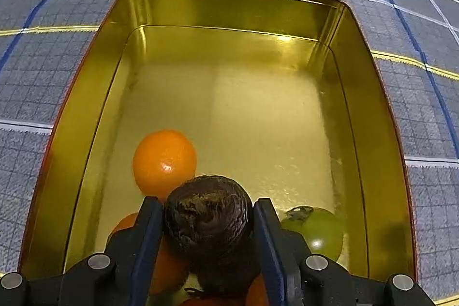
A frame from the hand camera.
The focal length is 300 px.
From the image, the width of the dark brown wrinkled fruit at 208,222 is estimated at 35 mm.
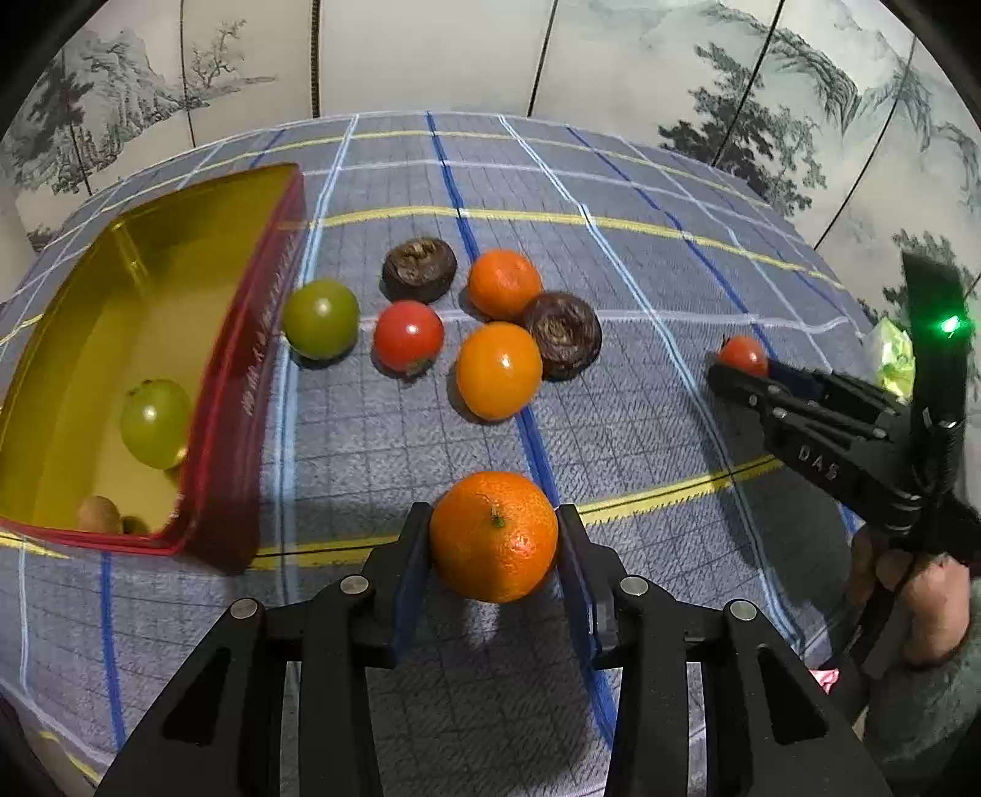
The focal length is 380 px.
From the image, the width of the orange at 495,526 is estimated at 36 mm.
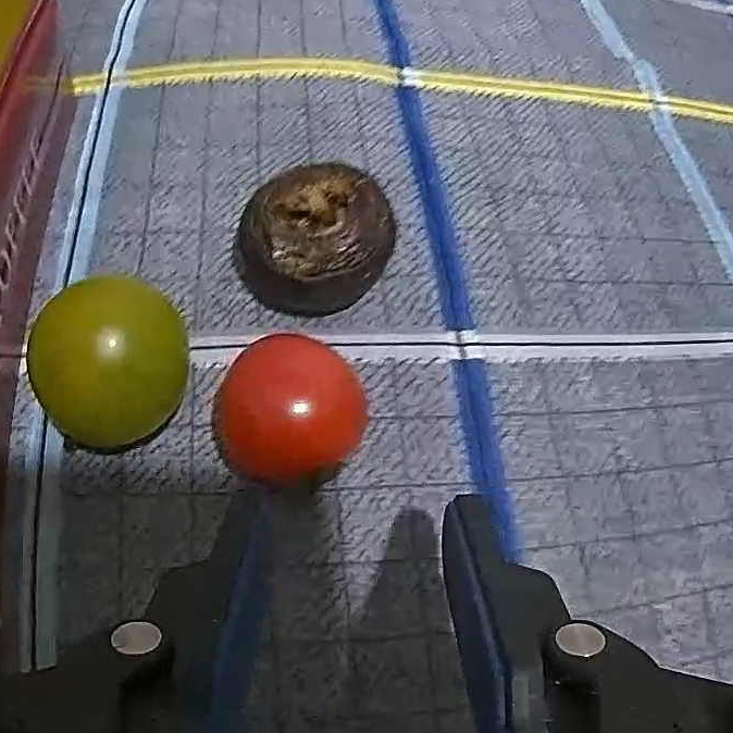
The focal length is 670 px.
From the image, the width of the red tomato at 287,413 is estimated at 31 mm.
